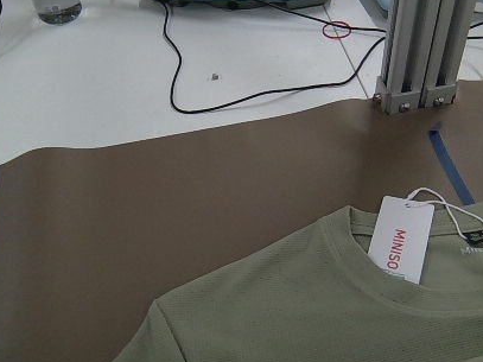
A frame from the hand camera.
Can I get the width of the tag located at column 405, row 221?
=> Approx. 40mm
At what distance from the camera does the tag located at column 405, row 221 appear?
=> Approx. 433mm
